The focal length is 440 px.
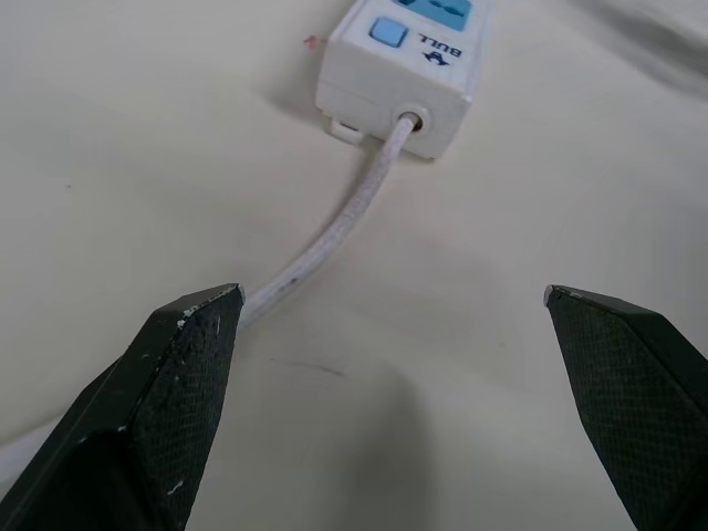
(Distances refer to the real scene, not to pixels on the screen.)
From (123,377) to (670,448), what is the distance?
0.08 m

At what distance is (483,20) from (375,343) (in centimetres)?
15.5

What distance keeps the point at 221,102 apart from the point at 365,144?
0.189ft

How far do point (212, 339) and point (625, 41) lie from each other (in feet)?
1.17

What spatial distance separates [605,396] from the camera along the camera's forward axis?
0.255 ft

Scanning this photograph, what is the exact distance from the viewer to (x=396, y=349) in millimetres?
129

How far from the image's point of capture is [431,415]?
12.0 cm

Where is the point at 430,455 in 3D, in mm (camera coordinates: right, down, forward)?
(20, 50, 115)

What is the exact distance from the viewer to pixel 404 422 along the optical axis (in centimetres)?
11.8

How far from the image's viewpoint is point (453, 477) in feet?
0.37

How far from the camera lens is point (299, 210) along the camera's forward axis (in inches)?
5.81

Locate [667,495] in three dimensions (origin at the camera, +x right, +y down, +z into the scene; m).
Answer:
(0.046, 0.033, 0.063)

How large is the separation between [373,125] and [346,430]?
11.4 cm

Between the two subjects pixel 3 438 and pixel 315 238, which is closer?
pixel 3 438

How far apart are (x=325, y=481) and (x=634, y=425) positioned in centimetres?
6.8

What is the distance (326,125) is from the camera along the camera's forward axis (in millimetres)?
177

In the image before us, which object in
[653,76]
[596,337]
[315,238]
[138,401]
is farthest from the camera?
[653,76]

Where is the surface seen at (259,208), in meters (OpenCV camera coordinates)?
(-0.031, -0.019, 0.144)

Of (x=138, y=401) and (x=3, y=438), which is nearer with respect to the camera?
(x=138, y=401)

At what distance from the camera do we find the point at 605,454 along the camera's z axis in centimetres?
7.8

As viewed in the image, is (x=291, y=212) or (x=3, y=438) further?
(x=291, y=212)

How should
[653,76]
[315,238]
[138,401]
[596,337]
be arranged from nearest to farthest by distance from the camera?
[138,401] < [596,337] < [315,238] < [653,76]

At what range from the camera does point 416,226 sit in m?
0.16
